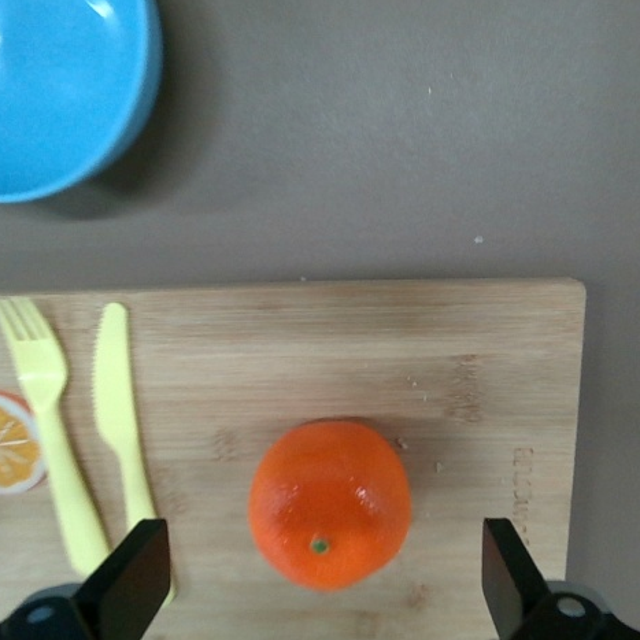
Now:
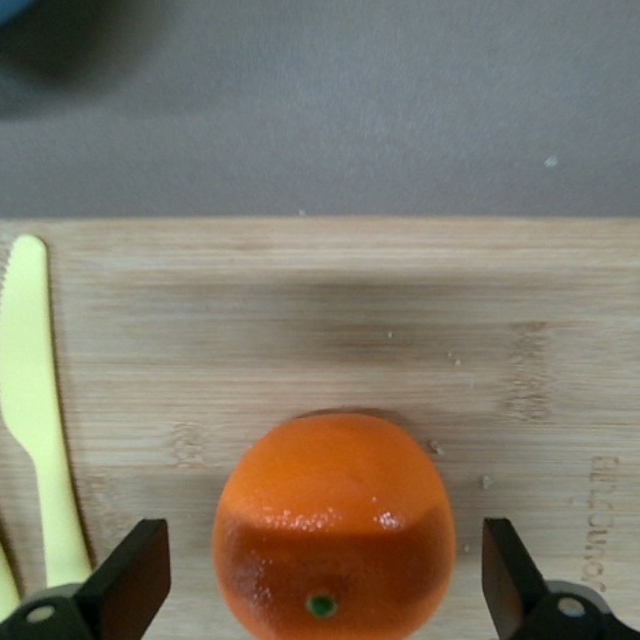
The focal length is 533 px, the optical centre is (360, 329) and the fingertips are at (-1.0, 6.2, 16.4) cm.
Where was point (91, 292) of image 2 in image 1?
[157, 340]
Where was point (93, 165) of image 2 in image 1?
[156, 250]
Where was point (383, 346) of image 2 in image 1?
[362, 373]
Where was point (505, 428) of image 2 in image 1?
[450, 429]
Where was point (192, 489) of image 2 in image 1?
[230, 476]
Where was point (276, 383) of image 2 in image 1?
[288, 400]
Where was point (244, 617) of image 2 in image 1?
[270, 556]
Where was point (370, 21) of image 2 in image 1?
[348, 146]
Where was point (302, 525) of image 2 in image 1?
[306, 497]
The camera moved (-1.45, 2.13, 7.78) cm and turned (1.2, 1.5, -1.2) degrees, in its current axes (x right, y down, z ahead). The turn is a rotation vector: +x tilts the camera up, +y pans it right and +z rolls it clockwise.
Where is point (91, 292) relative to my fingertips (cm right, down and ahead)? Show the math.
In image 1: (157, 340)
Lens distortion: small
Without the rotation = (157, 340) rotated by (-1.2, -1.5, 1.2) degrees = (140, 347)
Disparity in y = 347 - 292 = 55 px
Pixels from centre = 347 - 329 = 18 px
Depth = (focal length * move down - pixels from centre * move ahead) / disparity = (533 * 2.13 - 18 * 7.78) / 55 = (1135.29 - 140.04) / 55 = 995.25 / 55 = 18.1 cm
Right of the camera = (x - centre x) * depth / focal length = (91 - 360) * 18.1 / 533 = -9.1 cm
Down from the camera = (y - centre y) * depth / focal length = (292 - 329) * 18.1 / 533 = -1.3 cm
From the fingertips = (right, down, depth) - fingertips = (-9.1, -1.3, 18.1) - (-1.0, 6.2, 16.4) = (-8.1, -7.5, 1.7) cm
If I closed now, would that point be between the fingertips? no
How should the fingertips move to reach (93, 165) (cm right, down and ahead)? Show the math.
In image 1: (156, 250)
Lens distortion: small
Without the rotation = (156, 250) rotated by (-1.2, -1.5, 1.2) degrees = (142, 256)
Disparity in y = 256 - 165 = 91 px
Pixels from centre = 256 - 329 = -73 px
Depth = (focal length * move down - pixels from centre * move ahead) / disparity = (533 * 2.13 - (-73) * 7.78) / 91 = (1135.29 - (-567.94)) / 91 = 1703.23 / 91 = 18.7 cm
Right of the camera = (x - centre x) * depth / focal length = (93 - 360) * 18.7 / 533 = -9.4 cm
Down from the camera = (y - centre y) * depth / focal length = (165 - 329) * 18.7 / 533 = -5.8 cm
From the fingertips = (right, down, depth) - fingertips = (-9.4, -5.8, 18.7) - (-1.0, 6.2, 16.4) = (-8.4, -12.0, 2.3) cm
If I closed now, would that point be between the fingertips? no
